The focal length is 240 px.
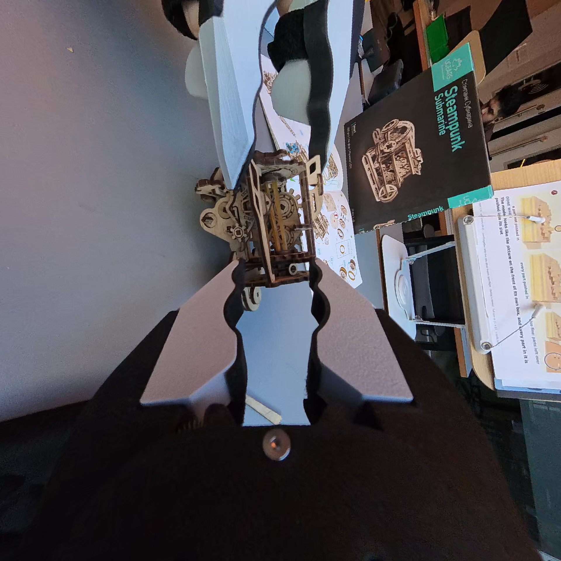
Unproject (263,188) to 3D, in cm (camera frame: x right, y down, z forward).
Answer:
(-1.1, -5.9, 15.1)

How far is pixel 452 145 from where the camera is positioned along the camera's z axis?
288 mm

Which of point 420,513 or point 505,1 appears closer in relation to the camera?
point 420,513

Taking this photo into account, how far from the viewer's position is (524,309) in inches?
13.44

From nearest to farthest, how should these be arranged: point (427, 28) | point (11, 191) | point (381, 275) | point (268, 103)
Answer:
point (11, 191), point (268, 103), point (381, 275), point (427, 28)

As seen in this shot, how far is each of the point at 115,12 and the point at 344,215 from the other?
0.295 meters

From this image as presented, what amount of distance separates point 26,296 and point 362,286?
37.8cm

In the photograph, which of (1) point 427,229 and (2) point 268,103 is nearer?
(2) point 268,103

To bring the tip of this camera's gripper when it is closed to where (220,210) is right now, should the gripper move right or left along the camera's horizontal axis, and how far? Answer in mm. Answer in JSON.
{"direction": "left", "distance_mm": 37}

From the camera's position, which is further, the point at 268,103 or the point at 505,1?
the point at 505,1

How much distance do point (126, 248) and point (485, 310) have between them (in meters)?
0.452

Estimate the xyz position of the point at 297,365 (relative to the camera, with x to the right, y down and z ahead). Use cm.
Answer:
(1.8, 9.0, 25.2)

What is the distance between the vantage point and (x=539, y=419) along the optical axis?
302.6 centimetres

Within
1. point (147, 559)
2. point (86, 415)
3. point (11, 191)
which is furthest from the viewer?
point (11, 191)

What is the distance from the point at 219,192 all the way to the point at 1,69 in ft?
0.385

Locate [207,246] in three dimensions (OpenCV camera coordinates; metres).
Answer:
(-0.059, -0.028, 0.191)

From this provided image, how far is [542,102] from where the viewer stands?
3.236 meters

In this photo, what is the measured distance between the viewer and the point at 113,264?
0.469ft

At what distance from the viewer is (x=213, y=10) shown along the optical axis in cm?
9.0

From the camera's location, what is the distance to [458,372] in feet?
14.557

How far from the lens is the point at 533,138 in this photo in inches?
128.27

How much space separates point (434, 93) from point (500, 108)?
4.821 metres

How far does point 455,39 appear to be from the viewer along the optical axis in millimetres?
2049

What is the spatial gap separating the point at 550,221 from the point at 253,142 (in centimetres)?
46.1

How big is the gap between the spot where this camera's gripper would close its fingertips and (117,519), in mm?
128

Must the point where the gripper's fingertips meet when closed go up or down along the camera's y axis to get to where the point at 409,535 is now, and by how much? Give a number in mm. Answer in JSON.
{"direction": "down", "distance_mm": 55}

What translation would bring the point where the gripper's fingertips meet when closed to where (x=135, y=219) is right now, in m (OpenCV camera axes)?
(-0.094, -0.027, 0.001)
